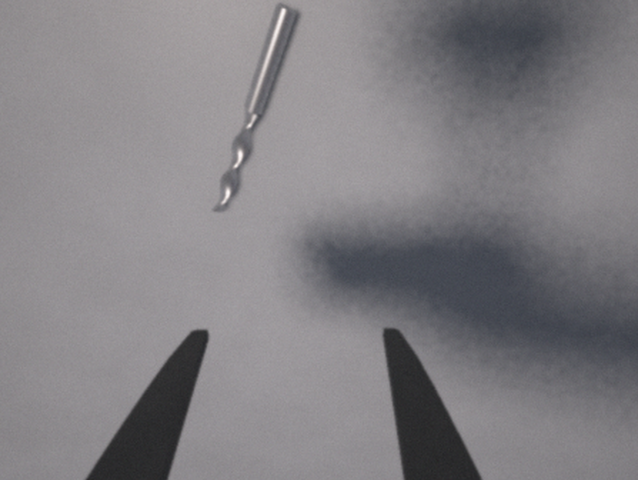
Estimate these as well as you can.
Depth to pixel (64, 285), please. Give it in centimetres. A rough figure will do. 24
How far away from the viewer does pixel (463, 160) sit in centimetres? A rough figure will do. 19
Of the two, pixel (291, 437) and pixel (321, 305), which one is farther back? pixel (291, 437)
